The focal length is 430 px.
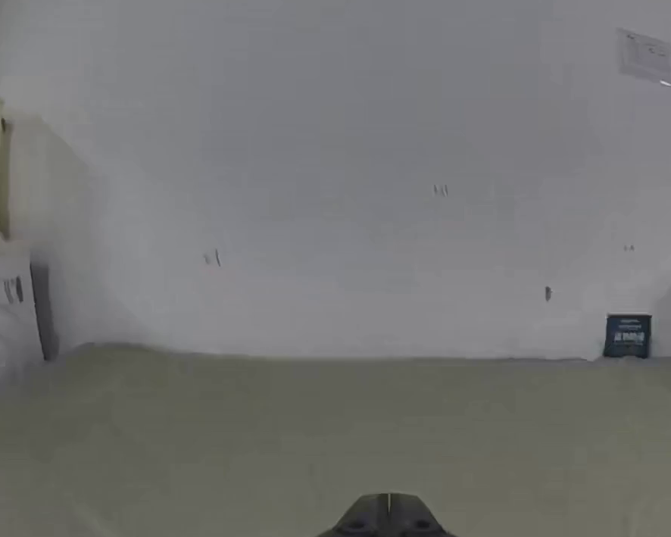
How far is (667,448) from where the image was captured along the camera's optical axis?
56.3cm

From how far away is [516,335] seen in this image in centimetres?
117.0

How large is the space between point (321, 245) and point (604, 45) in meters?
1.077

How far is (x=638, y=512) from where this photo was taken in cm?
42.3

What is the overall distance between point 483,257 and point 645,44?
926mm

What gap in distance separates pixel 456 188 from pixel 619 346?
0.731 metres

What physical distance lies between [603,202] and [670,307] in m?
0.442

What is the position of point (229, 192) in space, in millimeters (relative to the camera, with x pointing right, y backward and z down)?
(-303, -1197, -217)

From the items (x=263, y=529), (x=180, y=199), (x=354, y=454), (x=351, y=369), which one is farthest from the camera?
(x=180, y=199)

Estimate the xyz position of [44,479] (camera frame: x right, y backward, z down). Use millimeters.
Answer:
(-468, -522, 306)

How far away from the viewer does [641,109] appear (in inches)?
41.76

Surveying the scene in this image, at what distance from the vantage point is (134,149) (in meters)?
1.208

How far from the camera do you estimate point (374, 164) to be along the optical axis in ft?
3.795

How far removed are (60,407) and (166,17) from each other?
3.706ft

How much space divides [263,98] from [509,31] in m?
0.735

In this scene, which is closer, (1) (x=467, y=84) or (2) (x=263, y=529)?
(2) (x=263, y=529)

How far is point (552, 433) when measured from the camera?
2.199ft

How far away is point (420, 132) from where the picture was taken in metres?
1.136

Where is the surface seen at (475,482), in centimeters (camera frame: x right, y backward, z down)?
(19.9, -55.0, 31.1)

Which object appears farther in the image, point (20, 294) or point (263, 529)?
point (20, 294)

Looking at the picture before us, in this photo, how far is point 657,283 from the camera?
1.114 metres

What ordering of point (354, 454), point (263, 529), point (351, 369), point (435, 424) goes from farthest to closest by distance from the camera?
point (351, 369)
point (435, 424)
point (354, 454)
point (263, 529)

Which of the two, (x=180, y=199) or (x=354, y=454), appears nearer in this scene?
(x=354, y=454)
